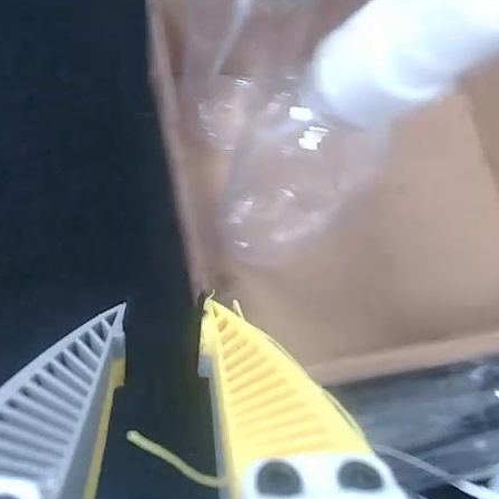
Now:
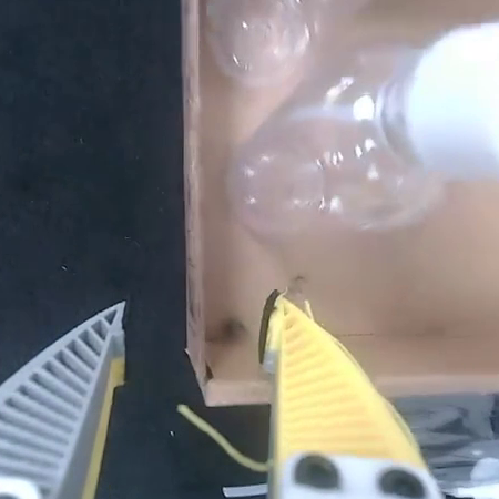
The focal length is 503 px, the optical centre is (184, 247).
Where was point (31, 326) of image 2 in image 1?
hidden
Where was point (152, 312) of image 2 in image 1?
[152, 390]
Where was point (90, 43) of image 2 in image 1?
[88, 163]
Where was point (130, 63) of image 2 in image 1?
[122, 176]
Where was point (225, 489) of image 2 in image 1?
out of view
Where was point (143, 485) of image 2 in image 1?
out of view
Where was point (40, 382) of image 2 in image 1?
on the gripper
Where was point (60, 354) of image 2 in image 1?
on the gripper
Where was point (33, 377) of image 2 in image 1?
on the gripper
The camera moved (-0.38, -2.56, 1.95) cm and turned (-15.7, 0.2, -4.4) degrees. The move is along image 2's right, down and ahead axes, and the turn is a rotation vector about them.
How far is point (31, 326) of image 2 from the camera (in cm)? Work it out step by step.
In image 1: hidden, so can't triangulate
Estimated depth ≈ 19.1 cm
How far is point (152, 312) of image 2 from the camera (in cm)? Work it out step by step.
In image 1: (152, 390)
Lens distortion: small
Corrected for the turn = (152, 390) rotated by (15.7, -0.2, 4.4) degrees = (146, 246)
Disparity in y = 246 - 312 = -66 px
Pixels from centre = 246 - 247 = -1 px
Depth = (focal length * move down - pixels from centre * move ahead) / disparity = (503 * (-2.56) - (-1) * 1.95) / (-66) = (-1287.68 - (-1.95)) / (-66) = -1285.73 / (-66) = 19.5 cm
